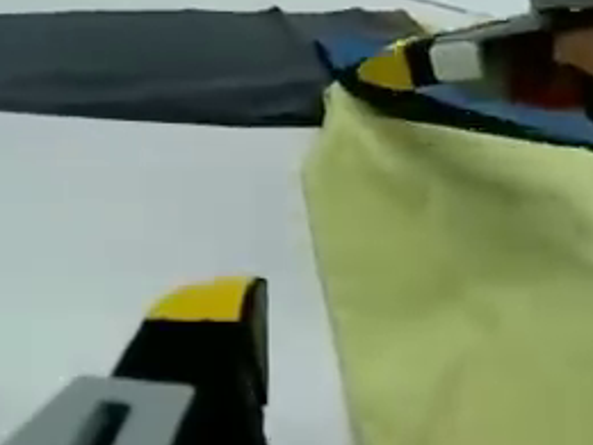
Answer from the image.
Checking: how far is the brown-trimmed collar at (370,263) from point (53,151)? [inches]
Not found
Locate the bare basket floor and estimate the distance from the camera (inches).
Not visible
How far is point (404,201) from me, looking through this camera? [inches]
About 10.3 inches
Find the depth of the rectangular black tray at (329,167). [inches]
Rectangular black tray not found
